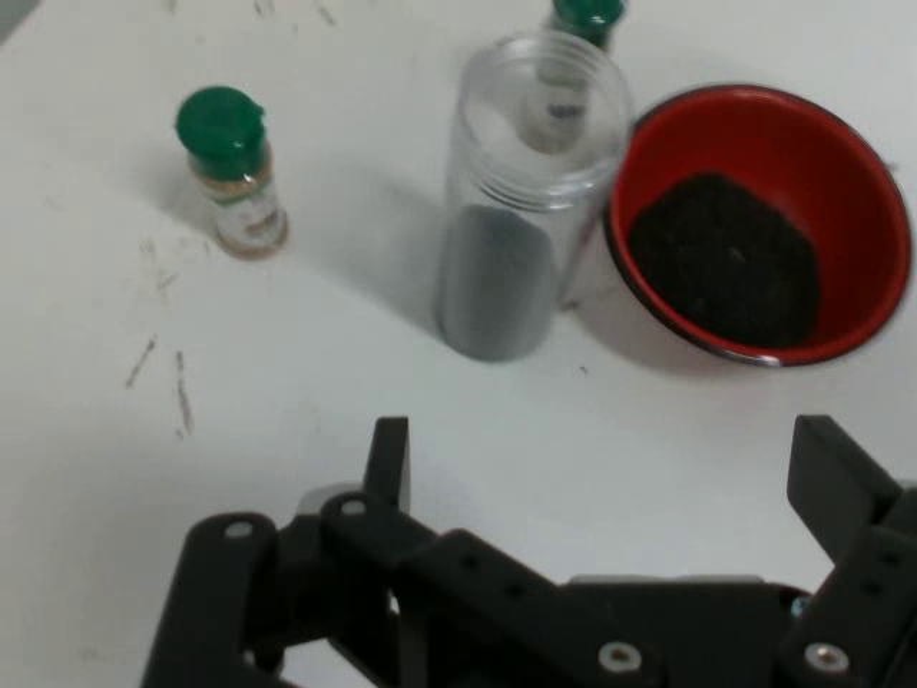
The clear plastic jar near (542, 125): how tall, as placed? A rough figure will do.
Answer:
18 cm
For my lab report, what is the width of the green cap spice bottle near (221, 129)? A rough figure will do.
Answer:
3 cm
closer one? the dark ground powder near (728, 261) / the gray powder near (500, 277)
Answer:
the gray powder
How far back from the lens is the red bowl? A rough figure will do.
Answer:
47 cm
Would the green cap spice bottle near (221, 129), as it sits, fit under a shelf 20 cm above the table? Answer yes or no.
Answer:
yes
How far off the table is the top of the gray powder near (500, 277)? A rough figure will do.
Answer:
15 cm
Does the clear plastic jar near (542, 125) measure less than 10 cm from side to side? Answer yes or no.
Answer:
yes
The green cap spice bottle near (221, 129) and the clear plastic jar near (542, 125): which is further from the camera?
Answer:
the green cap spice bottle
